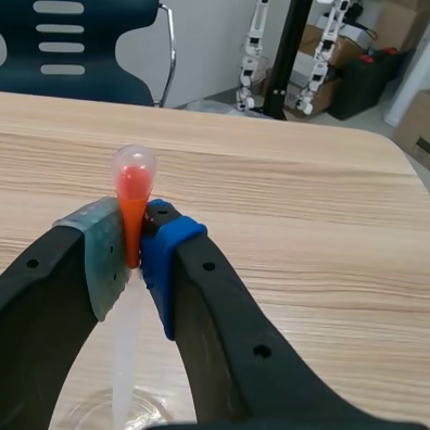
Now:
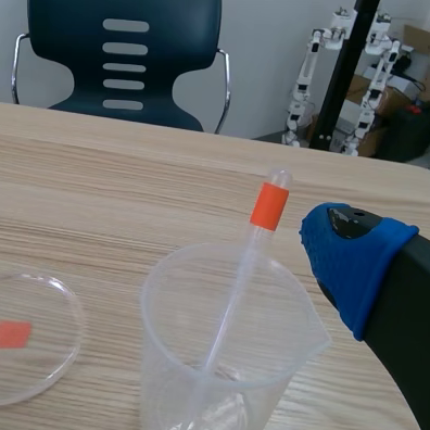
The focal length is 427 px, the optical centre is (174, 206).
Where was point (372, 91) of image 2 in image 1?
[325, 42]
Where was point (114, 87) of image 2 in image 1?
[51, 50]
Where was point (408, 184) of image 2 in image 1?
[356, 151]
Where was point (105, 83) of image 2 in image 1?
[41, 46]
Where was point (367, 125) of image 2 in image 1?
[321, 77]
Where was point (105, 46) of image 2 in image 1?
[36, 5]
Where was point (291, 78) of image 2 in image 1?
[242, 31]
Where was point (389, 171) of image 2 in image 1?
[336, 137]
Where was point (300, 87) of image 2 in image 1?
[252, 40]
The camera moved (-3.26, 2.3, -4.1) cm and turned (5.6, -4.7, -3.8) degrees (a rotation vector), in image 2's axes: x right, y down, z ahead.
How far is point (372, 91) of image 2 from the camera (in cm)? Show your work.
Match in image 1: (325, 42)
Lens distortion: small
Corrected for the turn = (325, 42) rotated by (-5.6, 4.7, 3.8) degrees = (370, 95)
Parallax in y = 95 - 91 = 4 px, too small to triangulate
Depth: about 163.2 cm
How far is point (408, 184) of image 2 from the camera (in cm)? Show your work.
Match in image 1: (356, 151)
Lens distortion: small
Corrected for the turn = (356, 151) rotated by (-5.6, 4.7, 3.8) degrees = (400, 205)
Parallax in y = 205 - 184 = 21 px
Pixels from centre = 205 - 206 = -1 px
Depth = (focal length * move down - pixels from centre * move ahead) / parallax = (427 * 2.3 - (-1) * (-4.1)) / 21 = (982.1 - 4.1) / 21 = 978 / 21 = 46.6 cm
